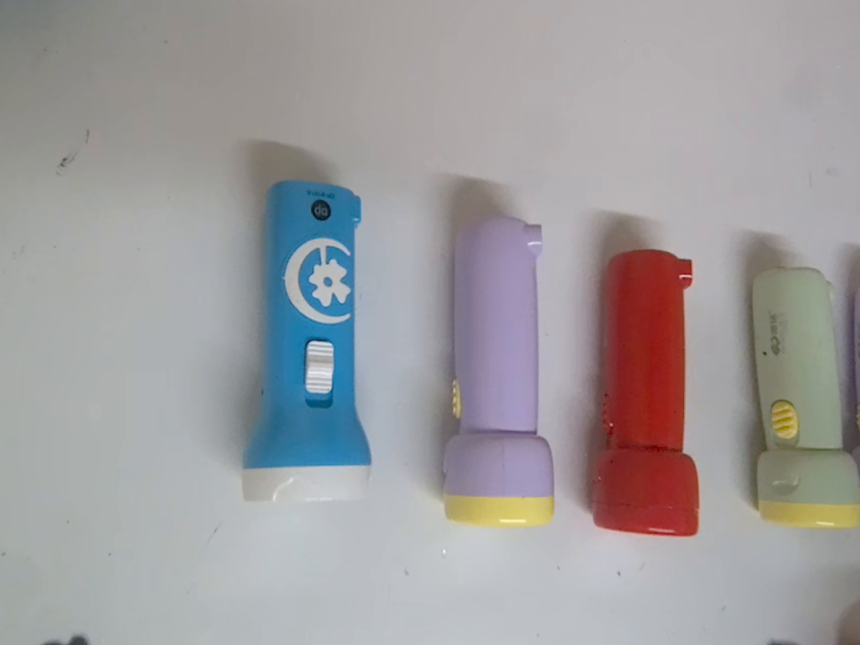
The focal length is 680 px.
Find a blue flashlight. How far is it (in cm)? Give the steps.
Position in the image: (306, 460)
Edges: (306, 182), (306, 499)
Apparent size = 499 - 182 = 317 px
Real size ≈ 11.2 cm
Distance = focal length * real size / apparent size = 680 * 11.2 / 317 = 24.0 cm
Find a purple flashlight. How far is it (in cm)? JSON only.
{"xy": [495, 452], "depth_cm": 26.8}
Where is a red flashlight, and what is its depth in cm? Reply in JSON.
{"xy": [643, 472], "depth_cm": 29.4}
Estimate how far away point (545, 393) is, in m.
0.322
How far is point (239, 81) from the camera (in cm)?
29.2
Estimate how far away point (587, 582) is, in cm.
31.6
